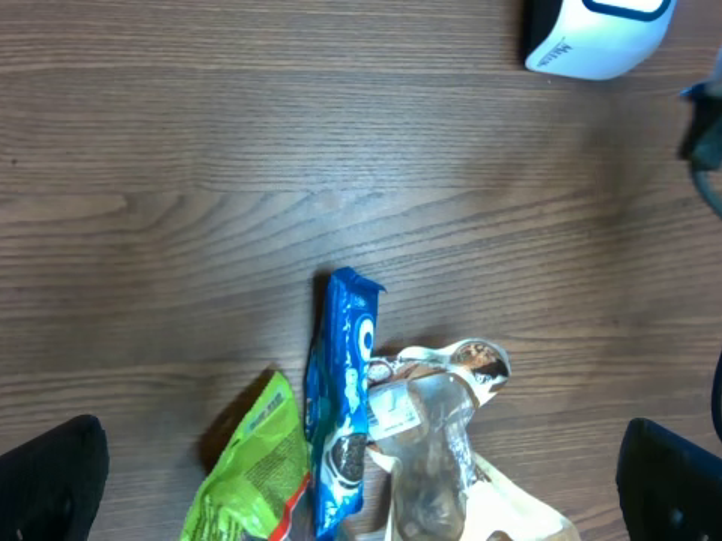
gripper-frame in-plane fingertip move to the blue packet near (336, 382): left by 14 millimetres, down by 144 millimetres
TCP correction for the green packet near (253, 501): left by 64 millimetres, down by 191 millimetres
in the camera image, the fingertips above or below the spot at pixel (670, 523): above
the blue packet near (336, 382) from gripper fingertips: 245 millimetres
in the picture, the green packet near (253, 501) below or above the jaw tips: below
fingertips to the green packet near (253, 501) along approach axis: 139 millimetres
